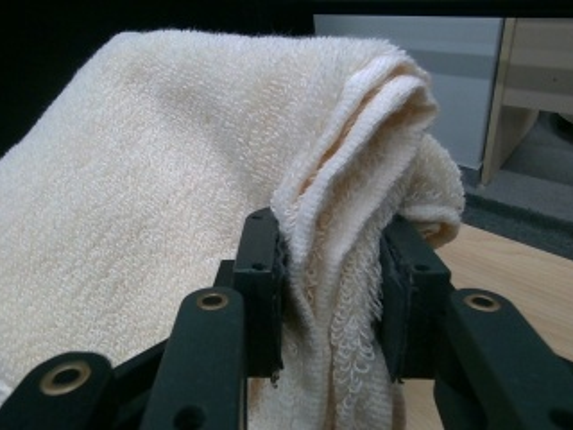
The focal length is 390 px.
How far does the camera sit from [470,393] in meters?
0.064

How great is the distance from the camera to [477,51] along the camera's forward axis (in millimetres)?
1179

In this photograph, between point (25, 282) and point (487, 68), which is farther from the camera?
point (487, 68)

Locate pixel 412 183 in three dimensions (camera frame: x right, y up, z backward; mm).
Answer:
(30, 7, -92)

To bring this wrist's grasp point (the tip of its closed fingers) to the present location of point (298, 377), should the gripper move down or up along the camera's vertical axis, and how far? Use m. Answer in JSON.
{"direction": "down", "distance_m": 0.026}

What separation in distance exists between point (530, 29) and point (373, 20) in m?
0.471

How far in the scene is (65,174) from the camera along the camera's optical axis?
0.396 feet

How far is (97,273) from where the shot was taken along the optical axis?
0.104 m

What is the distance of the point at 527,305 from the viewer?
0.368 m

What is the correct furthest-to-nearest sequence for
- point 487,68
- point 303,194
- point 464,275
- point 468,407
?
point 487,68
point 464,275
point 303,194
point 468,407

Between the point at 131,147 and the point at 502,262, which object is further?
the point at 502,262

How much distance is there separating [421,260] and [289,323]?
0.105 feet

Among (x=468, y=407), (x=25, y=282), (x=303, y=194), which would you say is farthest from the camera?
(x=25, y=282)

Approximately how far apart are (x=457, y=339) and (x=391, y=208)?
3.3cm

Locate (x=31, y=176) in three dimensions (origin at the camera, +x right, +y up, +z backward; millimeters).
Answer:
(-82, 12, -125)

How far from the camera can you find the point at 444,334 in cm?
7.2

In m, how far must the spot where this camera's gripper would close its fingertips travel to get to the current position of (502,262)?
0.377

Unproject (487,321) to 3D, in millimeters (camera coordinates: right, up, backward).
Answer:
(33, -18, -64)

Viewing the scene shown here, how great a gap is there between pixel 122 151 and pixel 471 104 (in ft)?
4.542

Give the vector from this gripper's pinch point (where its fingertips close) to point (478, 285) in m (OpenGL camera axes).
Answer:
(0.187, -0.064, -0.282)

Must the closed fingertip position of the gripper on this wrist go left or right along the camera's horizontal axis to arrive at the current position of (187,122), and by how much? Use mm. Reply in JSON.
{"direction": "left", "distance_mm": 39}

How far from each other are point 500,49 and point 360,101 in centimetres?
131.1

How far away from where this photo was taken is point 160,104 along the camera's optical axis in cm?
12.0

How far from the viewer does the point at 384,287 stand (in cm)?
8.6

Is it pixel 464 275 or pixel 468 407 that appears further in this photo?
pixel 464 275

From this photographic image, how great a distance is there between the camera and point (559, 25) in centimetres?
102.6

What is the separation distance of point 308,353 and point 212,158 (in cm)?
5.8
